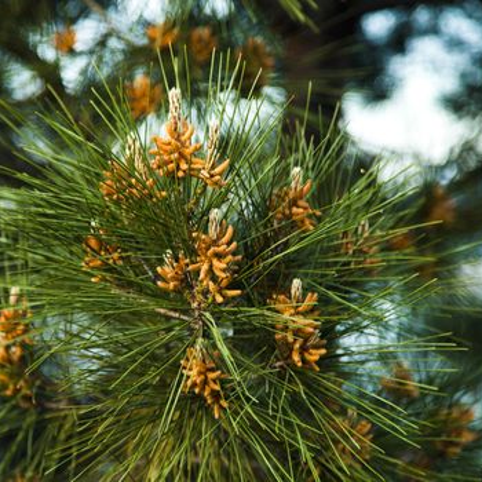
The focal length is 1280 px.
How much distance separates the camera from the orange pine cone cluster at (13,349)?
0.760 m
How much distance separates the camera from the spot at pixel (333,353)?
0.718 m
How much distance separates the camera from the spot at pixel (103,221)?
0.656 m
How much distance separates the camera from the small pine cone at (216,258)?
0.648 m
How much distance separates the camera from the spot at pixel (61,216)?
0.682 m
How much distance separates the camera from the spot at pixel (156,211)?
0.654 m
